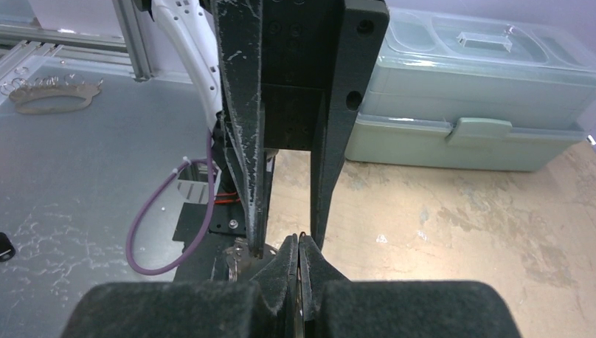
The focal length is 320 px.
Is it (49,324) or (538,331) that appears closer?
(49,324)

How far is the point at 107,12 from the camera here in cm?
75.8

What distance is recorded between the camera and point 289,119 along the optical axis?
0.196 metres

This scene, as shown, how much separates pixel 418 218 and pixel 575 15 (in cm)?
49.5

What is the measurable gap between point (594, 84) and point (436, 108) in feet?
0.802

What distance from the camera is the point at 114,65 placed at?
0.715 meters

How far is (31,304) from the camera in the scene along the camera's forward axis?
1.257 ft

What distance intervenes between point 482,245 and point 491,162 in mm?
173

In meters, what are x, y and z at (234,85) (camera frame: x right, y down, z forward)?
(-0.029, -0.038, 0.148)

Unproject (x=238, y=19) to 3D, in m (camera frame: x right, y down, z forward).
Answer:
(-0.025, -0.063, 0.137)

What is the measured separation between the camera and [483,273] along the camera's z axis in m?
0.473

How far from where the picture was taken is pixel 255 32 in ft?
0.460

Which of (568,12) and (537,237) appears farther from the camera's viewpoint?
(568,12)

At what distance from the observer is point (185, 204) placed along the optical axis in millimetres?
496

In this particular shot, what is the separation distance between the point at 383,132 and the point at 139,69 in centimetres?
52.1

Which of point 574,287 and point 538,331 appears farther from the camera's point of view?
point 574,287

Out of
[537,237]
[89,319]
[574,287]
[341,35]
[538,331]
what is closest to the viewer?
[89,319]

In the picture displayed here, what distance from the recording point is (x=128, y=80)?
0.683m

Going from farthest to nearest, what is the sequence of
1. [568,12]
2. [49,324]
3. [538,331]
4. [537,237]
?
[568,12]
[537,237]
[538,331]
[49,324]

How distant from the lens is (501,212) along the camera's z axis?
1.821 ft

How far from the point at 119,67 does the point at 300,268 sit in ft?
2.525

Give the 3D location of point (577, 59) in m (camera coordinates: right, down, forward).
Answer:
(0.449, -0.176, 0.504)

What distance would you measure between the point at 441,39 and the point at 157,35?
1.762ft
